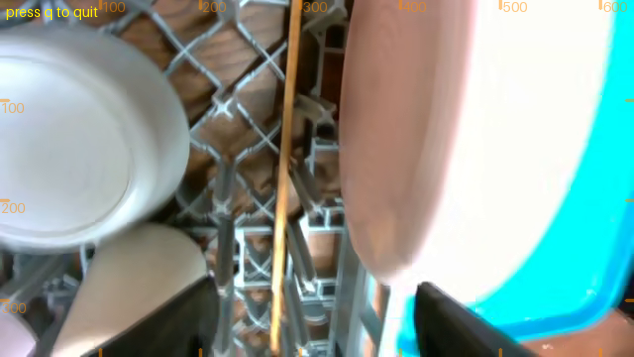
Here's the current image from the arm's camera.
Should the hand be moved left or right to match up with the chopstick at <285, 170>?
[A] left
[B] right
[A]
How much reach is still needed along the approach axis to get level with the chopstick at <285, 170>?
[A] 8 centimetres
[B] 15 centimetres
[B]
